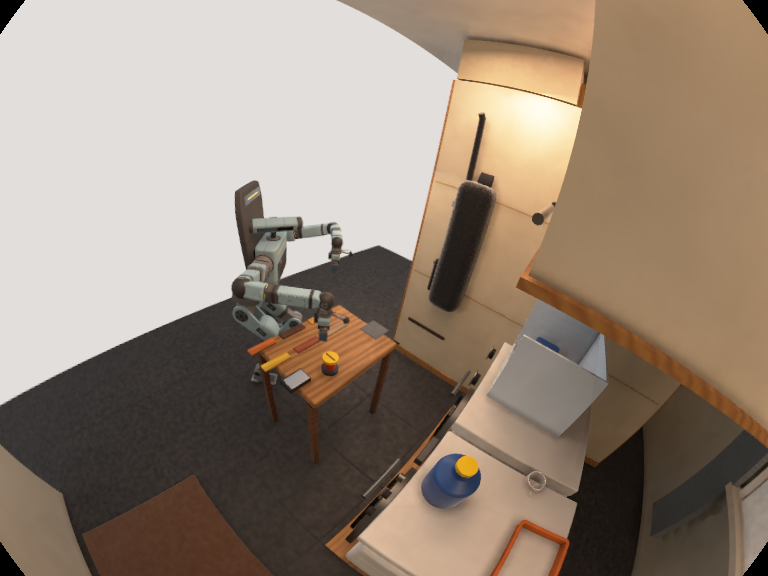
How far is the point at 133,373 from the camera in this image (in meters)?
1.80

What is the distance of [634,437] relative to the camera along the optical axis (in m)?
2.01

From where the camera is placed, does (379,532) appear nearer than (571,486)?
Yes

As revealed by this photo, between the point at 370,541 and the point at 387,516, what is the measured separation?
0.11 m

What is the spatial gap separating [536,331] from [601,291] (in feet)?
4.42

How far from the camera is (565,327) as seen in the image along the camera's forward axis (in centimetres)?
138.1

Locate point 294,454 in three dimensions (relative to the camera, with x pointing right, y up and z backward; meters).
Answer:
(-0.661, -1.230, -1.722)

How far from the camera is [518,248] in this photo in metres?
1.81

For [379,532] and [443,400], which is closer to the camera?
[379,532]

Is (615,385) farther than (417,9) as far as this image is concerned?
Yes

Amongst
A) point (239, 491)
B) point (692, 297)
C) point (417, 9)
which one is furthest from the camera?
point (239, 491)

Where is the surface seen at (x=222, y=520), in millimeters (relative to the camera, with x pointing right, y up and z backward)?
(-1038, -1495, -1116)

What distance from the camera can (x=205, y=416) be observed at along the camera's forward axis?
1.76 meters

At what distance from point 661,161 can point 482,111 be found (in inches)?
70.61

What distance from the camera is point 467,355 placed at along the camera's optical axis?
93.75 inches

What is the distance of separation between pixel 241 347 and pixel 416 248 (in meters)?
1.96

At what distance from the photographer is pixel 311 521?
131.1 cm

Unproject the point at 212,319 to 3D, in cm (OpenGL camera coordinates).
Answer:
(-194.7, -35.8, -272.2)

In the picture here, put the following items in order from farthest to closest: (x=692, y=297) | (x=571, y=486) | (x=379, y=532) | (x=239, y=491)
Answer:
(x=239, y=491)
(x=571, y=486)
(x=379, y=532)
(x=692, y=297)

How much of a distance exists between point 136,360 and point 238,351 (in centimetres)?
116.7

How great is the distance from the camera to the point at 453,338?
242.2cm

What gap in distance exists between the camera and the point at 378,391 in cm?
199.5

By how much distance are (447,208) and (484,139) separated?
61.5 centimetres
